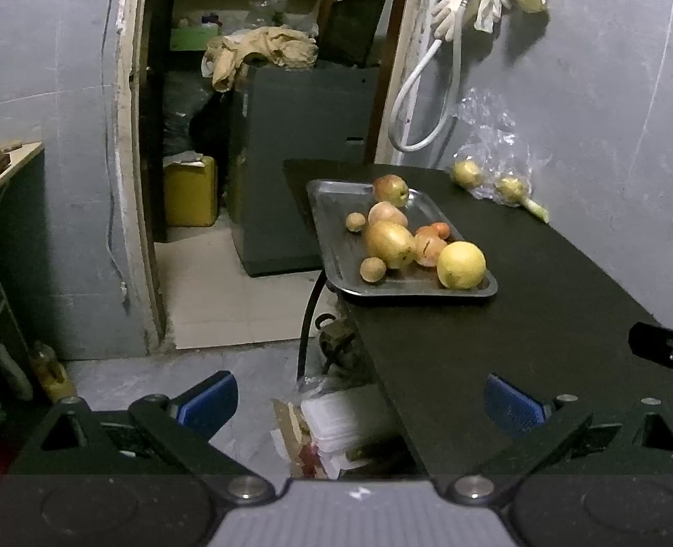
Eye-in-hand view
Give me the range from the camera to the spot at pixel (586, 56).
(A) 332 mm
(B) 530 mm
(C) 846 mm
(B) 530 mm
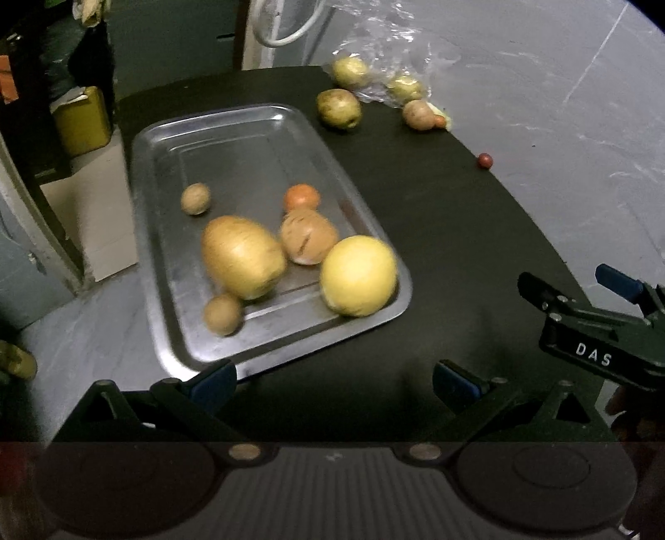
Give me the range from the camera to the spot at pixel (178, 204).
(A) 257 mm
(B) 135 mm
(A) 257 mm
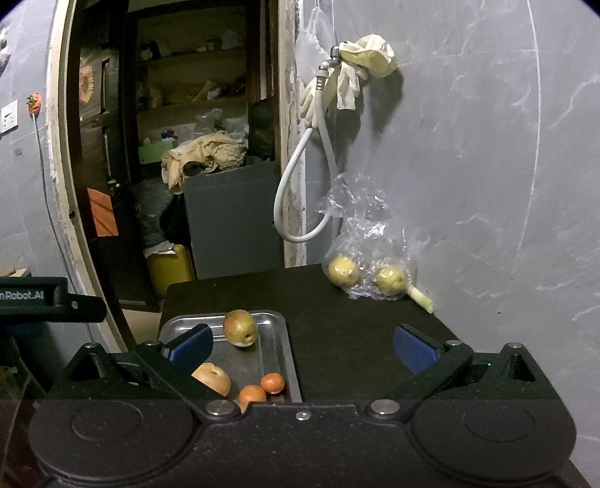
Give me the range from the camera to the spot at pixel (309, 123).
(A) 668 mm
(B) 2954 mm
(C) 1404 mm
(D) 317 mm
(A) 668 mm
